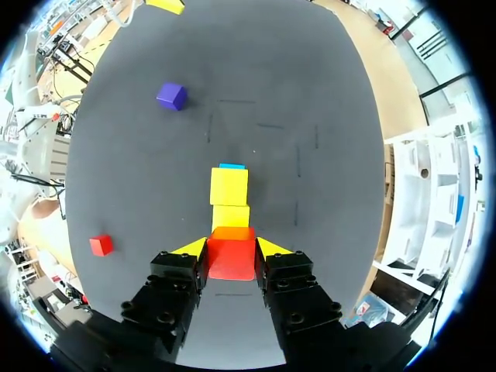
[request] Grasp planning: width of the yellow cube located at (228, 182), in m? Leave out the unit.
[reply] 0.029
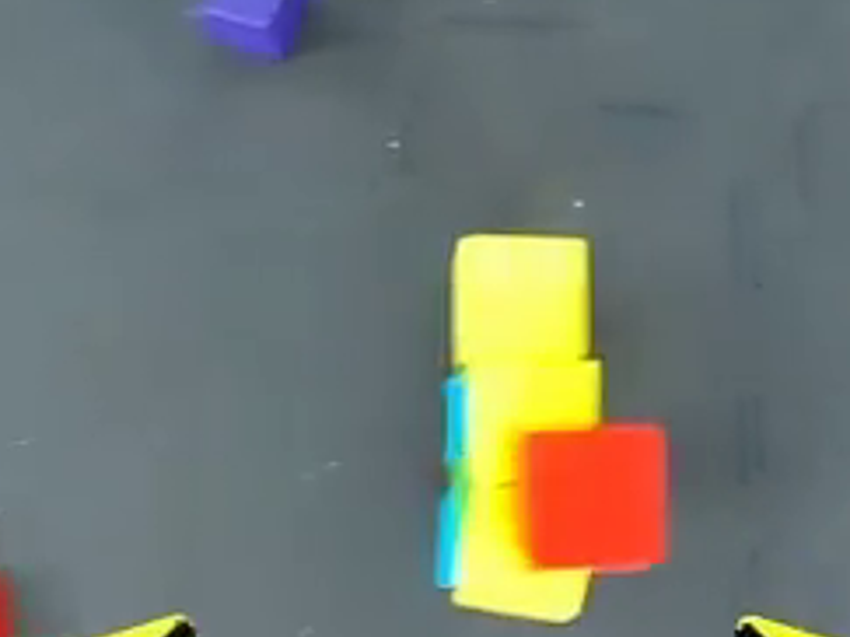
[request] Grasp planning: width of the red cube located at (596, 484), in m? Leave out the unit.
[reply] 0.030
